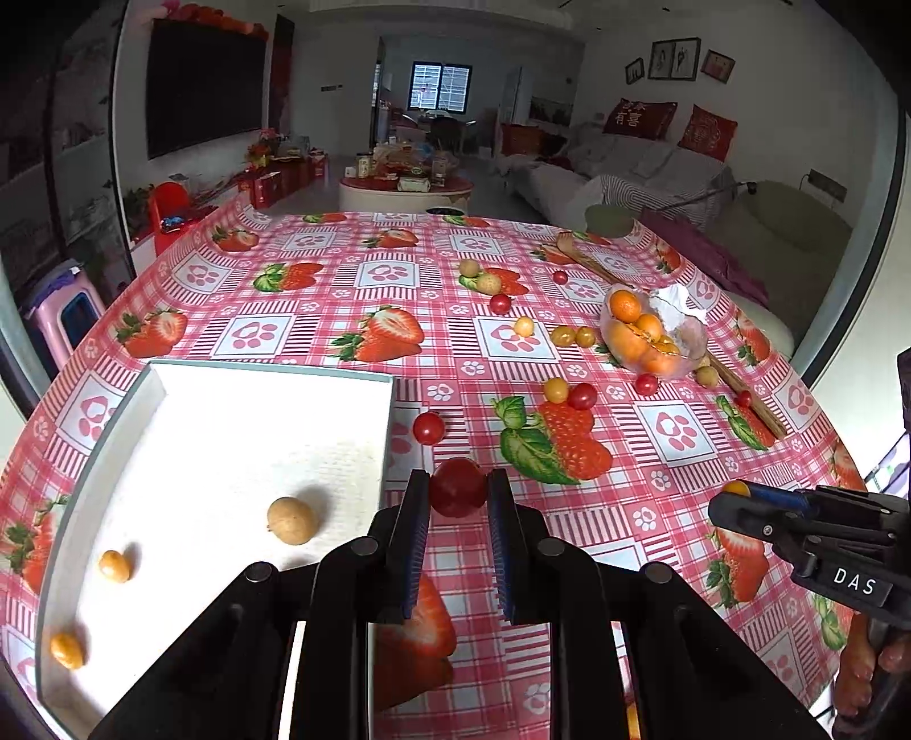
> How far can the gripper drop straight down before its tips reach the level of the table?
About 7.1 centimeters
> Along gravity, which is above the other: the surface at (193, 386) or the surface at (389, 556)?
The surface at (389, 556)
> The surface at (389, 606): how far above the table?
About 10.4 centimeters
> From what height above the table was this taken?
About 18.7 centimeters
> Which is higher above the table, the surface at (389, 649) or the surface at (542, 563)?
The surface at (542, 563)
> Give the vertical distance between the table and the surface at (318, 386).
About 2.5 centimeters
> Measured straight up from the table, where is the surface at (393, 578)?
About 10.3 centimeters
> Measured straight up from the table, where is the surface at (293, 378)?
About 2.9 centimeters
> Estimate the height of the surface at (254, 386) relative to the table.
About 2.2 centimeters
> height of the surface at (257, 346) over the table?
About 0.0 centimeters
